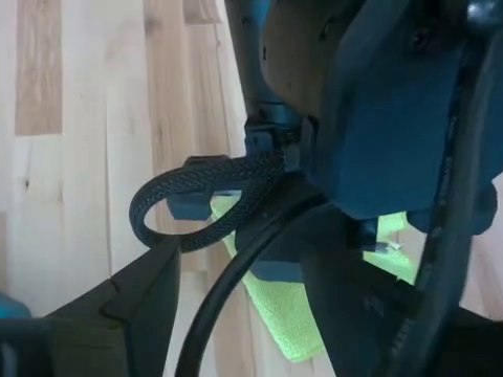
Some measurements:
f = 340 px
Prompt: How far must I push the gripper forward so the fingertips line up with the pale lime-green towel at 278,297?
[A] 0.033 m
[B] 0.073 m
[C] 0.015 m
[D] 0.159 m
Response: D

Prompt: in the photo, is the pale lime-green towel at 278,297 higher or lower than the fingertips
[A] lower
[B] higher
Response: A

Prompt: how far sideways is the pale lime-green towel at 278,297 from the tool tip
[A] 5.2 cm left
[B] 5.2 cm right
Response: B

